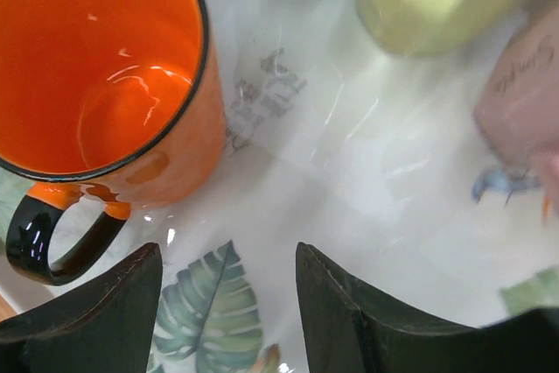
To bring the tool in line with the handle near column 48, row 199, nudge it left.
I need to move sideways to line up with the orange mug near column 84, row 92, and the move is 6.6 cm to the left.
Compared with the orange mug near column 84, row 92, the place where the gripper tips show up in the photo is lower.
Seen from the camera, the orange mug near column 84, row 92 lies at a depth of 18.5 cm.
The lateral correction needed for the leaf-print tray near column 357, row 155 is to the right.
